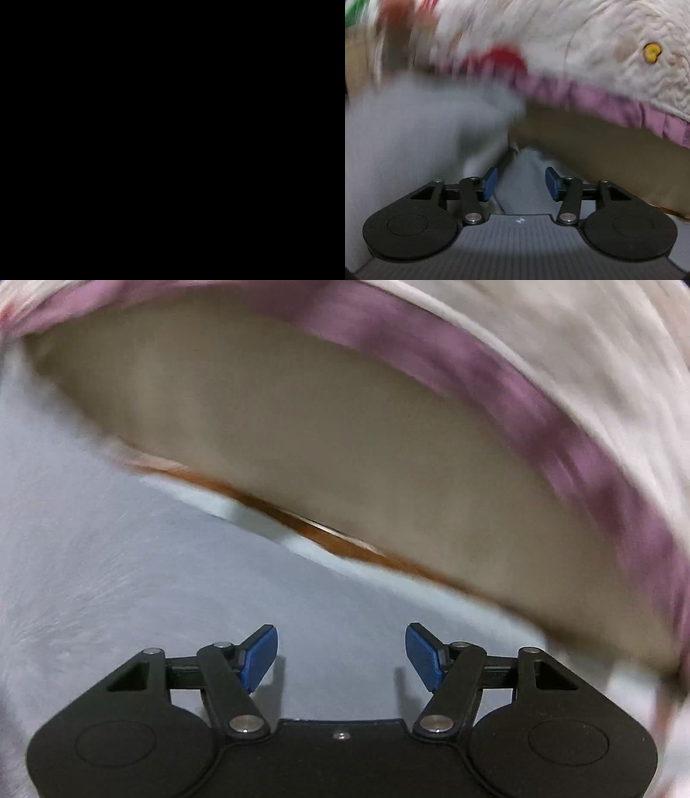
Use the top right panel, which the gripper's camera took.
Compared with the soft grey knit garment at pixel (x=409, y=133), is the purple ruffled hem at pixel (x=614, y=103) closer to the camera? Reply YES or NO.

NO

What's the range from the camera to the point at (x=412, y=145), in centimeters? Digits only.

11.4

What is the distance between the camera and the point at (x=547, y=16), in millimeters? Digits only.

261

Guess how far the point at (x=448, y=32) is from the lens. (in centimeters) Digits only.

40.8

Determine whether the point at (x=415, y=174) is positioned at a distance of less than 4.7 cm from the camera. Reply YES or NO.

NO

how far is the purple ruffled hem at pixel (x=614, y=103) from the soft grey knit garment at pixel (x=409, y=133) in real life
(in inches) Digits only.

12.1

